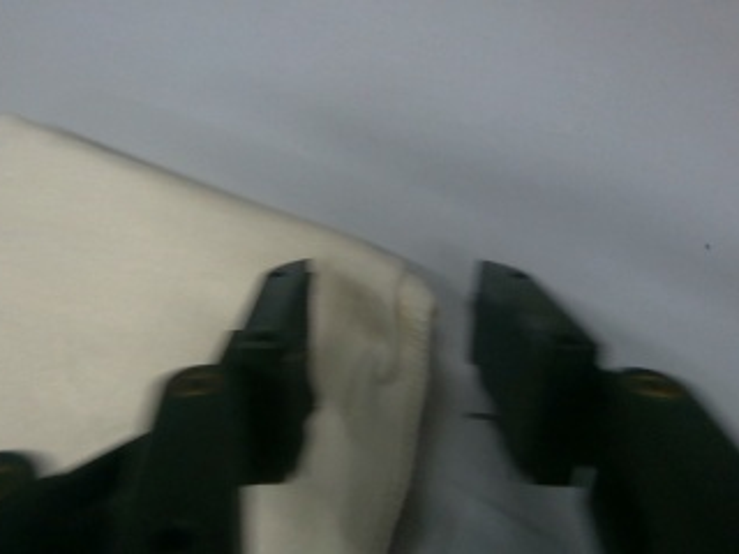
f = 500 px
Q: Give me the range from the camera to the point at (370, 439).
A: 9.2 cm
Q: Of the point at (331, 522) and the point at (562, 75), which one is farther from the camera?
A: the point at (562, 75)
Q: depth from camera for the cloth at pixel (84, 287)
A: 13.3 cm
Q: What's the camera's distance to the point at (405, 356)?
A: 10.1 cm
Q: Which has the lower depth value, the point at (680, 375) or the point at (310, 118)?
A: the point at (680, 375)
